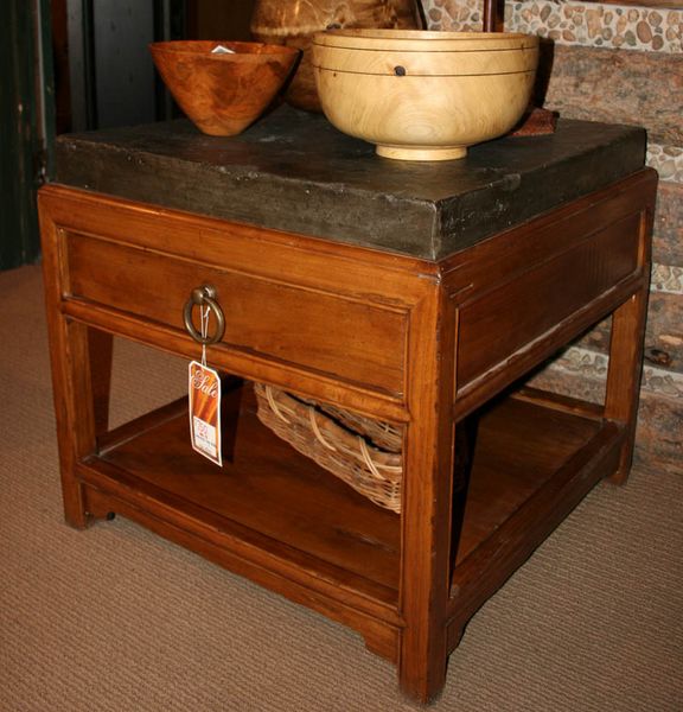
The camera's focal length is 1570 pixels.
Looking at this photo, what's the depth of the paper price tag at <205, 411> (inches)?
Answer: 72.4 inches
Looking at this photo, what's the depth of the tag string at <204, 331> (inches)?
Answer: 71.6 inches
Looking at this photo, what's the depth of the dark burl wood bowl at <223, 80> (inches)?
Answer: 71.9 inches
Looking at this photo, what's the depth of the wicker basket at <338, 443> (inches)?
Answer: 78.4 inches
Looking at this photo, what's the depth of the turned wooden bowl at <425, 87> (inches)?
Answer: 66.4 inches
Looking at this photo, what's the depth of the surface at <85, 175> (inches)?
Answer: 74.2 inches
